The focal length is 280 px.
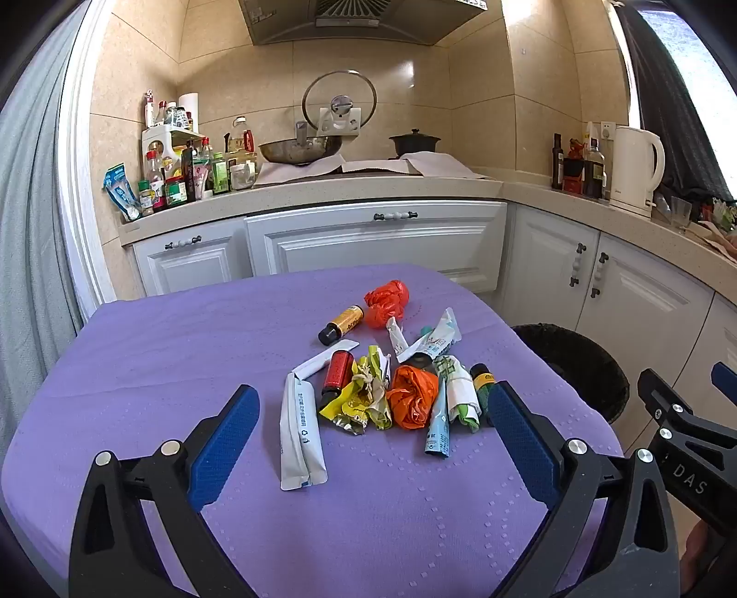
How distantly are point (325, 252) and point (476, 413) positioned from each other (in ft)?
1.969

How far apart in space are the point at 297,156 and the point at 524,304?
2.923ft

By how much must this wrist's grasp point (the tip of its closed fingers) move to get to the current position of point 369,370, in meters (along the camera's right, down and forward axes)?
(-0.002, 0.025, 0.142)

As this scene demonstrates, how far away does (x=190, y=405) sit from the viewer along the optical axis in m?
0.242

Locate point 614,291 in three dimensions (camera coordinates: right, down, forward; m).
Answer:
(0.574, -0.040, 0.485)

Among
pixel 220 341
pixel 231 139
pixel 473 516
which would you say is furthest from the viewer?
pixel 231 139

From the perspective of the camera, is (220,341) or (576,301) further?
(576,301)

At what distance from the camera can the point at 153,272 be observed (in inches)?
25.52

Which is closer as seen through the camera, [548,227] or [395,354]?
[395,354]

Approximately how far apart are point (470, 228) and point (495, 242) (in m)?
0.118

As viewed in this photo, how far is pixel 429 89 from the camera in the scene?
3.436 ft

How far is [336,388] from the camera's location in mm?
248

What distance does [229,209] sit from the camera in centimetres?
64.0

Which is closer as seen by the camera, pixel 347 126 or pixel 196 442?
pixel 196 442

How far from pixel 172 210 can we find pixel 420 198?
697 mm

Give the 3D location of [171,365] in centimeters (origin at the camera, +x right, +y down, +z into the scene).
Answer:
(-26.1, 7.5, 29.6)

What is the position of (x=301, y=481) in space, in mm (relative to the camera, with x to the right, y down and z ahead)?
(-51, 125, 172)

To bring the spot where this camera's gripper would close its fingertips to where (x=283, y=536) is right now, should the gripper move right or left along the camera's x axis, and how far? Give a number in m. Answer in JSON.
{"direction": "left", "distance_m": 0.059}

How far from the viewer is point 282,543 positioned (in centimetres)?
13.3

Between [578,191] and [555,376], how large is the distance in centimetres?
98.1

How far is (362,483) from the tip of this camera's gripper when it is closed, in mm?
107

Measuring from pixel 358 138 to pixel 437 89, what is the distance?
0.496m

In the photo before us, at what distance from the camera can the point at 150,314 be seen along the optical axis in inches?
16.05

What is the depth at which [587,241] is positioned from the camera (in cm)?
54.1

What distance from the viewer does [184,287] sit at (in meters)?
0.702

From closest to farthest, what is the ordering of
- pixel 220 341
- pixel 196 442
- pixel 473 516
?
pixel 196 442 → pixel 473 516 → pixel 220 341

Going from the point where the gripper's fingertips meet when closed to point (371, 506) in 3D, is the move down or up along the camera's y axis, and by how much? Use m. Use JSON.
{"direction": "down", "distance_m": 0.104}
